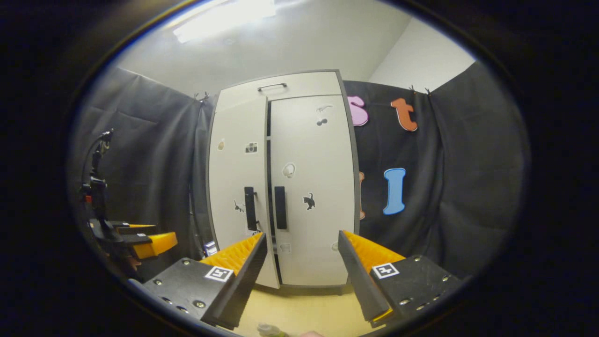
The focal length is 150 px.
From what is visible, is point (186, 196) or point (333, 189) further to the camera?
point (186, 196)

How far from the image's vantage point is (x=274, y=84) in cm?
46.3

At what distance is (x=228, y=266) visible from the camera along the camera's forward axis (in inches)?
2.96

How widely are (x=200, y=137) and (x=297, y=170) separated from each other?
2.670 feet

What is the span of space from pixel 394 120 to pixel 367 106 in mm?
199

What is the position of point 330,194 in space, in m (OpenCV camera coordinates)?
(0.084, 0.070, 0.407)

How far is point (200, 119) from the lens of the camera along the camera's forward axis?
892 millimetres

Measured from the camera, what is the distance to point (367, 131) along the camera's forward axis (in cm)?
79.6

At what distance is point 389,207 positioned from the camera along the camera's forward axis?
0.79m

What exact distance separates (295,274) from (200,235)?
752 millimetres

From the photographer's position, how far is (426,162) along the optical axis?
73.8 cm

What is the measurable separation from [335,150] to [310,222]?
244 millimetres

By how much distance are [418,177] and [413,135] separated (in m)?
0.31

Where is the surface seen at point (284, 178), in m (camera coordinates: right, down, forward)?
(-0.046, 0.021, 0.427)

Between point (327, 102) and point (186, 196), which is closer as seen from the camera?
point (327, 102)

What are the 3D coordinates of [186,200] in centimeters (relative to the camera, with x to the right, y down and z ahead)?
(-72.1, 20.1, 73.9)

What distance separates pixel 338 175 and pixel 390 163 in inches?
22.75

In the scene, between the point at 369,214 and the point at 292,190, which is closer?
the point at 292,190

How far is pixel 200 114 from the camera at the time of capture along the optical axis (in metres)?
0.91

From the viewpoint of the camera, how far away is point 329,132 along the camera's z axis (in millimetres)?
418

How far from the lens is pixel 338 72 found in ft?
1.43
